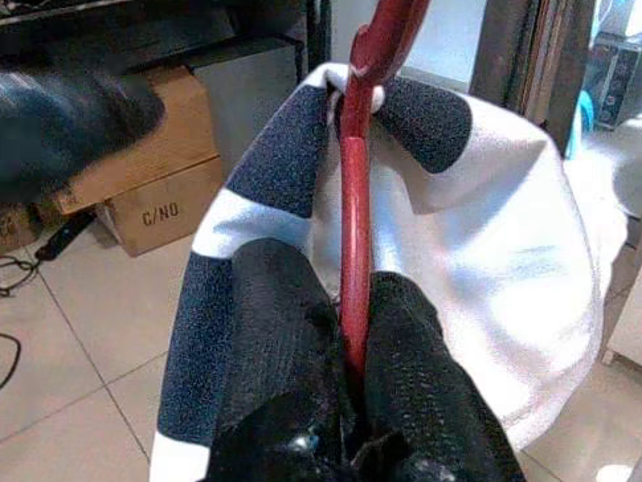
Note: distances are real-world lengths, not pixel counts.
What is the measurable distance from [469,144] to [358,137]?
0.04 m

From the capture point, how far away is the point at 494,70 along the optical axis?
3.846 feet

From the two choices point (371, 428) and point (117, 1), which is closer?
point (371, 428)

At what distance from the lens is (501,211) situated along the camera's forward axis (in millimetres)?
133

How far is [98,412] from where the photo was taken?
1012 millimetres

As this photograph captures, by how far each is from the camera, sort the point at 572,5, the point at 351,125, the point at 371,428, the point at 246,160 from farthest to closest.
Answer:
the point at 572,5
the point at 246,160
the point at 351,125
the point at 371,428

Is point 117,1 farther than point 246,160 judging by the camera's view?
Yes

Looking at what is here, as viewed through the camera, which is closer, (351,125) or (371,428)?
(371,428)

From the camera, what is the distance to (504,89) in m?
1.18

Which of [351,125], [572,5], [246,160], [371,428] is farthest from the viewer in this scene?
[572,5]

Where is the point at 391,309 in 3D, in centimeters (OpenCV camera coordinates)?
(1.0, 1.0, 7.7)

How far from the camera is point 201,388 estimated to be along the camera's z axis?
115 millimetres

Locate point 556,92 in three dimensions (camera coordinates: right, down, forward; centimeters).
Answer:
(48.6, -30.8, 111.4)

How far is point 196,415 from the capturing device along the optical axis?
11.6 centimetres

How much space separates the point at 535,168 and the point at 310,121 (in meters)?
0.06

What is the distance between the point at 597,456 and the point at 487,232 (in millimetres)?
953

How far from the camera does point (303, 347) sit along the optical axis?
2.71 inches

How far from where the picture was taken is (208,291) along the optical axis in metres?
0.12

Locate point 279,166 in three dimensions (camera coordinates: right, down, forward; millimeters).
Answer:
(-9, -16, 110)

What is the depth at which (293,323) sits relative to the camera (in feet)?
0.24

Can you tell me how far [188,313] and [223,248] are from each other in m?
0.02

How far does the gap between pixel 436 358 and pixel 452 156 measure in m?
0.06

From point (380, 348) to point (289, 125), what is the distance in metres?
0.06
